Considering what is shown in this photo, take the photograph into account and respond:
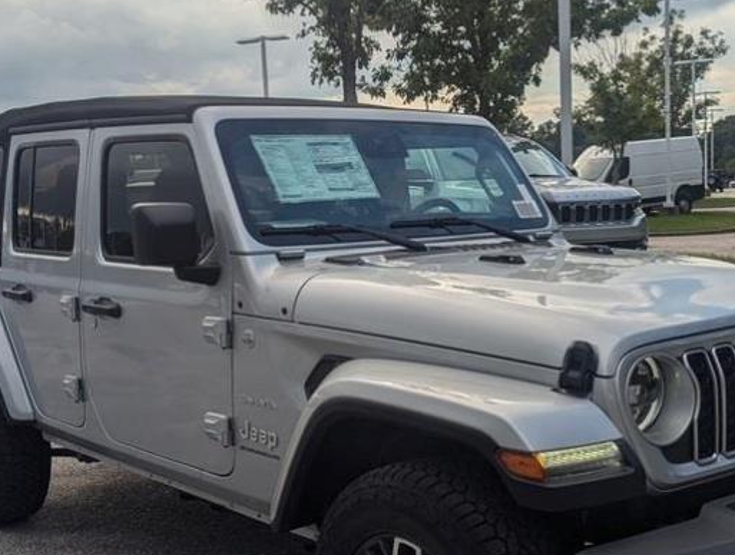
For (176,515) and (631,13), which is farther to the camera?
(631,13)

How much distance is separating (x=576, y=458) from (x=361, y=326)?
2.78ft

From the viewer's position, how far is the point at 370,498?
291 cm

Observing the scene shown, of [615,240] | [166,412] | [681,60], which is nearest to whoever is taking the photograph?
[166,412]

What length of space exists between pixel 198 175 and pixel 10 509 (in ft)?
7.34

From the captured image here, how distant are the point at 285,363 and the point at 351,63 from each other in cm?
1427

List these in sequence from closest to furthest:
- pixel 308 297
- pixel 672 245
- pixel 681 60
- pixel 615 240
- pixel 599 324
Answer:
pixel 599 324, pixel 308 297, pixel 615 240, pixel 672 245, pixel 681 60

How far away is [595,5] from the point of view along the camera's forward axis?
76.8ft

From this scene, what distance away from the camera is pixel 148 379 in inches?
161

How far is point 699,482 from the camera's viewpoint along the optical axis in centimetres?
282

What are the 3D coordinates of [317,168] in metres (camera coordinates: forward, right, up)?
(4.06, -0.18, 0.39)

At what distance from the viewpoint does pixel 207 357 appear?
3.78m

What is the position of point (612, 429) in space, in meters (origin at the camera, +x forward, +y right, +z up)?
(2.65, 0.59, -0.37)

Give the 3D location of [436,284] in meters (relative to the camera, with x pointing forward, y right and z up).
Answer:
(3.27, 0.20, -0.02)

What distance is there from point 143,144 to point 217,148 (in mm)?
422

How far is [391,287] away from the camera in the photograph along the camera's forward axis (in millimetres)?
3236

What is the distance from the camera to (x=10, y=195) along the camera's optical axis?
5013mm

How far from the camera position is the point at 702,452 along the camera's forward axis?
9.36 feet

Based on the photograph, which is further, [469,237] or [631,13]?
[631,13]

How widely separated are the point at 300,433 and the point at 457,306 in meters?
0.61

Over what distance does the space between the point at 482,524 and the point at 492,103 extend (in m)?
18.8

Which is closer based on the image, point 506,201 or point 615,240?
point 506,201

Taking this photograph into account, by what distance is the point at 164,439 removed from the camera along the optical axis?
159 inches
